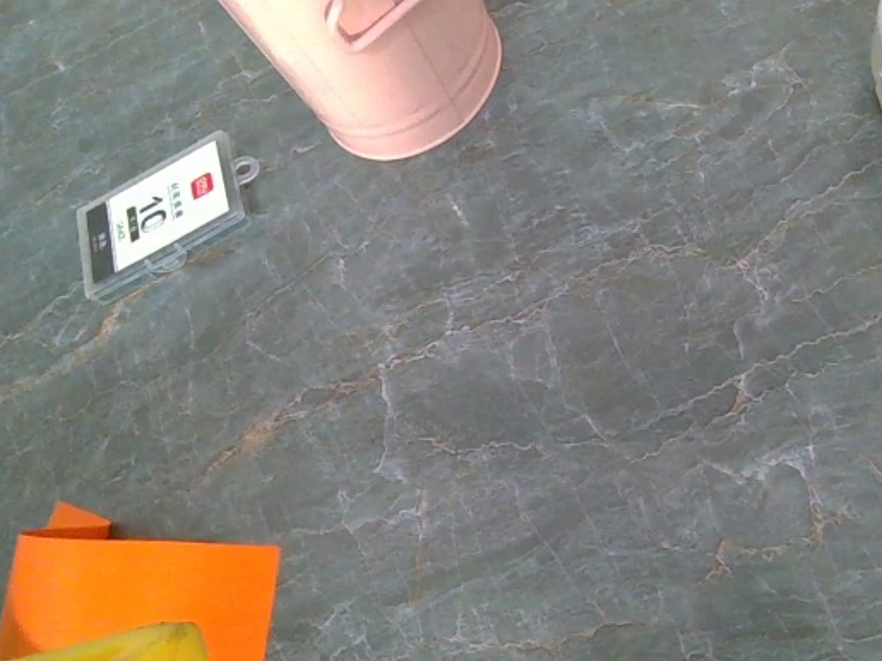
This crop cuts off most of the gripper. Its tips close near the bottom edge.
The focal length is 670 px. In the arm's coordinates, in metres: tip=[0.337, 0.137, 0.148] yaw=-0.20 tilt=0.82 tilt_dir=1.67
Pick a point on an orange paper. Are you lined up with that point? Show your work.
Orange paper: pixel (81, 586)
Spot straight below the gripper: (670, 638)
Error right in the image ≈ -0.224 m
Error up in the image ≈ 0.018 m
Image right, in the arm's axes = (cos(yaw), sin(yaw)) = (cos(-0.20), sin(-0.20)) = (0.980, -0.199)
Image up, in the arm's axes = (-sin(yaw), cos(yaw)) = (0.199, 0.980)
Move = error right × image right + error up × image up = -0.224 × (0.980, -0.199) + 0.018 × (0.199, 0.980) = (-0.216, 0.062) m
New position = tip + move = (0.337, 0.137) + (-0.216, 0.062) = (0.121, 0.199) m
Distance to move = √((-0.216)² + 0.062²) = 0.225 m
Lined up (within 0.02 m)? 0.225 ≥ 0.02, so no
